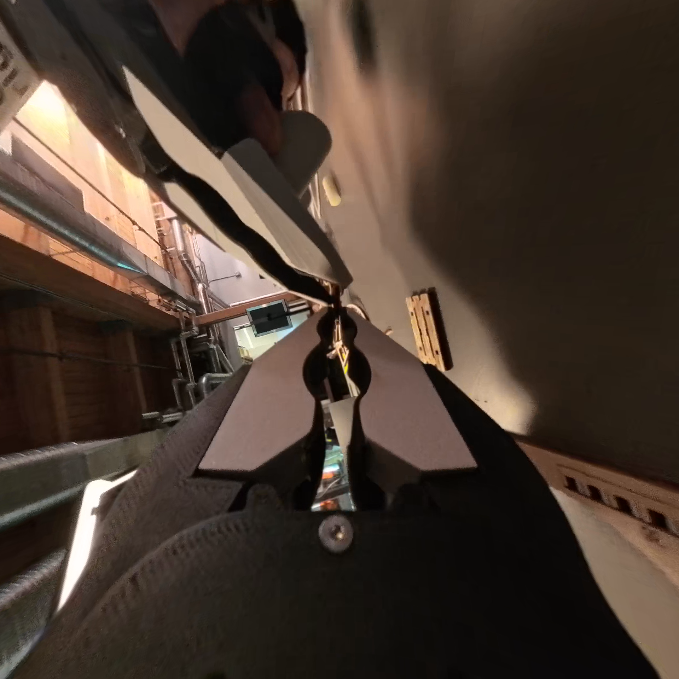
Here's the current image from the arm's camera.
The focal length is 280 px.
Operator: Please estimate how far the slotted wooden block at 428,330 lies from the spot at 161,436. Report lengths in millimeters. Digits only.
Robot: 4310
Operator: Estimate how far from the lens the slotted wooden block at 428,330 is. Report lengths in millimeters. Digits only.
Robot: 128
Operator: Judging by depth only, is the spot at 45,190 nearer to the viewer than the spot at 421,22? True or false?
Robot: False.
